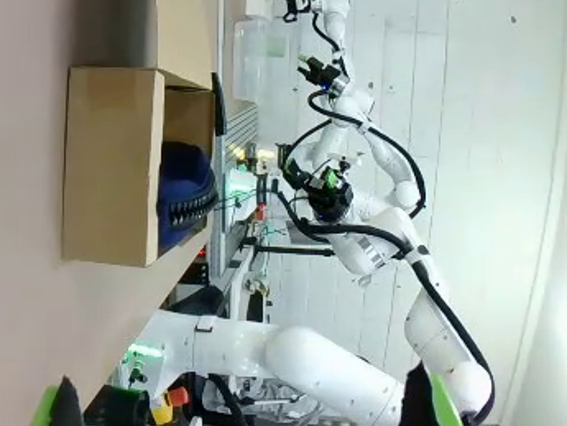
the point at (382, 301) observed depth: 149 inches.
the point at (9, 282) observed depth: 17 inches.
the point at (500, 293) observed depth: 147 inches.
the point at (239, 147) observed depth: 90 inches.
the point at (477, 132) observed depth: 136 inches.
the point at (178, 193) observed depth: 22 inches.
